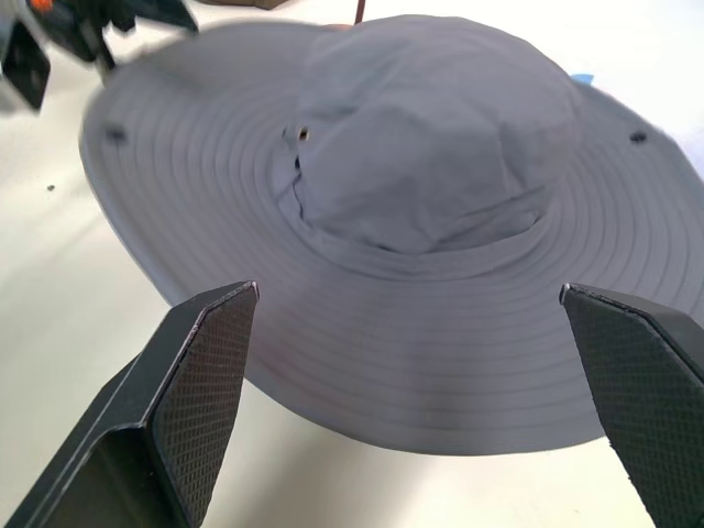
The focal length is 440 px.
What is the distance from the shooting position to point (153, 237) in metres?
0.15

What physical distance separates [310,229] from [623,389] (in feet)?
0.40

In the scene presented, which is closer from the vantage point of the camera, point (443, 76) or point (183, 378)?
point (183, 378)

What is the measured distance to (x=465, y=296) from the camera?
0.16 m

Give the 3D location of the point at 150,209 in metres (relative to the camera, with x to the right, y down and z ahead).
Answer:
(-0.071, -0.020, 0.157)

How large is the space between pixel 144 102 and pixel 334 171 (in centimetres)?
9.3

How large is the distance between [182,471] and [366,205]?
0.413 ft

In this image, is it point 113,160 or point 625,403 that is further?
point 113,160

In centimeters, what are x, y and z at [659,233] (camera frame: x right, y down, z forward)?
(14.5, -1.4, 19.8)

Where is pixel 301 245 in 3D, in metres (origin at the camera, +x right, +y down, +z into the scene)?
(-0.018, -0.007, 0.172)

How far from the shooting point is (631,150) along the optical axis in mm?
232

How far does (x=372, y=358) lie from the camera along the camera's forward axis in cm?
15.9

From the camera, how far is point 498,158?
0.17 m

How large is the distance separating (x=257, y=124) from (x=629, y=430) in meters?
0.20

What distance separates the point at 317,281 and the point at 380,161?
54 millimetres

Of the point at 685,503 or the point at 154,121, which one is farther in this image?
the point at 154,121

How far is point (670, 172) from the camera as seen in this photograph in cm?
22.0

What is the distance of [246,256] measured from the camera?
161 millimetres

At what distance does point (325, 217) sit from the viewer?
0.17m

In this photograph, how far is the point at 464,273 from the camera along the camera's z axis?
169 mm

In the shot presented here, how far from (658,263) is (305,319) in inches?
5.91
